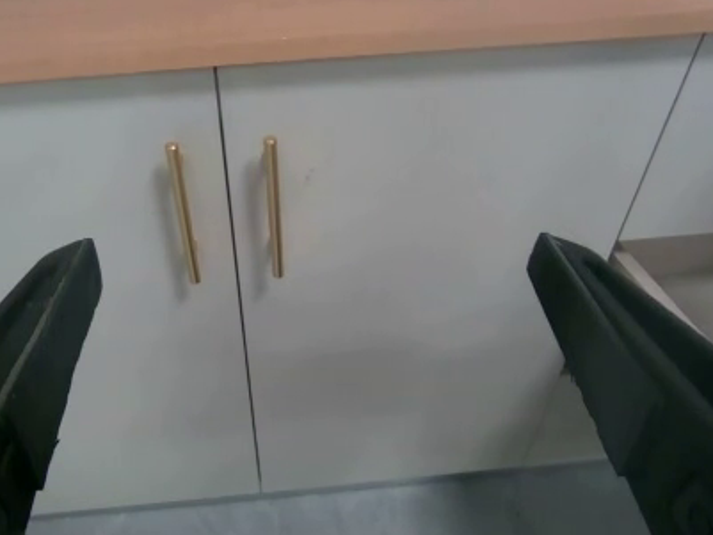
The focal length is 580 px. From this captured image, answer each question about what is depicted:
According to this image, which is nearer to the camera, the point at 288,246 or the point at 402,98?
the point at 402,98

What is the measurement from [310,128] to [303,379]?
0.331 meters

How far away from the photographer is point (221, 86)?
0.453m

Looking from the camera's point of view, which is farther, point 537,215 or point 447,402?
point 447,402

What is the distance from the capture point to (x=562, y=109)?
54.1 cm

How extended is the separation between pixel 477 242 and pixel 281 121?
0.249m

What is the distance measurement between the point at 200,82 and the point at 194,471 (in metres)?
0.562

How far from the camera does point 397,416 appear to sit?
31.26 inches

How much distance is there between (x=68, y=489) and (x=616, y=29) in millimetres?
822

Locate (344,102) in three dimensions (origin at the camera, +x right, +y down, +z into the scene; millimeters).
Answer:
(-13, -136, 487)

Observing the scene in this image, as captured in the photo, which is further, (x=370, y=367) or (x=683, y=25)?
(x=370, y=367)

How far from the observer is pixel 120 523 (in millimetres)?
893

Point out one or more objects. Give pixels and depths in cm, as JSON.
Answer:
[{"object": "cabinet doors", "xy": [240, 294], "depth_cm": 59.7}]

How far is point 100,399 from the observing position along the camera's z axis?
0.650m

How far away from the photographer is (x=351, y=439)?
0.809 metres

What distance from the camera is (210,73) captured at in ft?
1.461

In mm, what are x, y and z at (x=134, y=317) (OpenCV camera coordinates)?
(-234, 52, 583)

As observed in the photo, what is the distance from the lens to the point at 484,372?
2.514 feet
